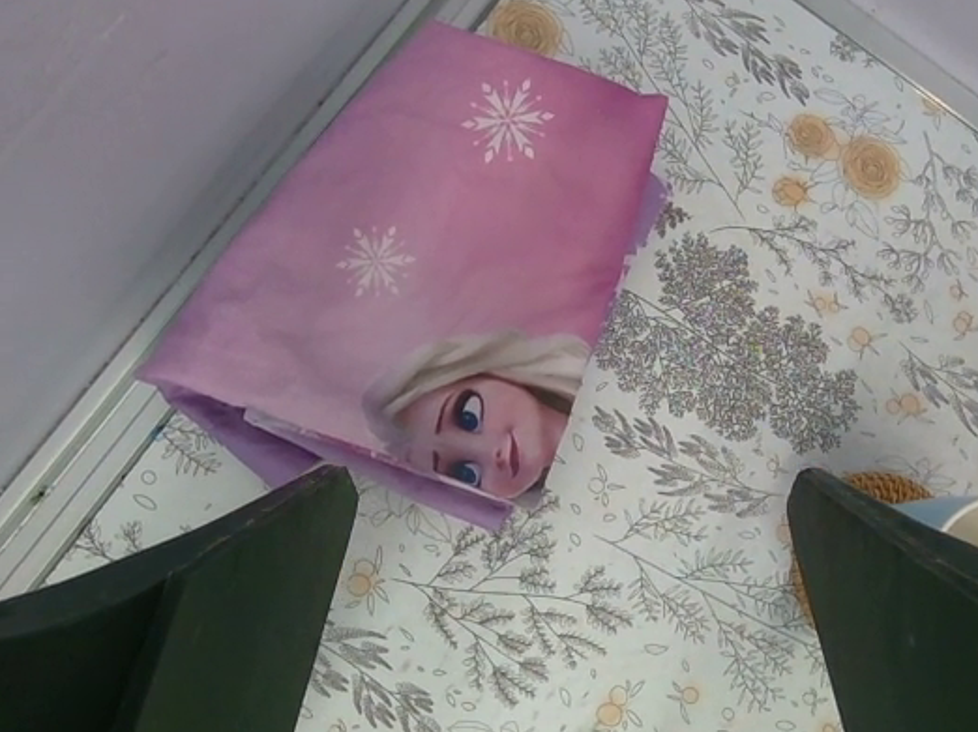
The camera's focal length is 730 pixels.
* **TCP to the brown coaster @ (905, 487) along tool axis (metres):** 0.133
* **lateral correction for the brown coaster @ (905, 487) (metres; use signs: + is right):** 0.178
